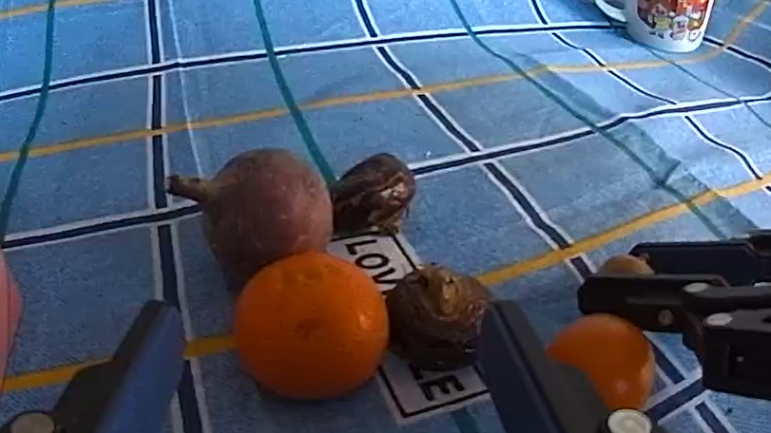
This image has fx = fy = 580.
The orange at (311, 317) — how wide is it in reality? Round it. Reply in plain English.
Answer:
Maybe 0.04 m.
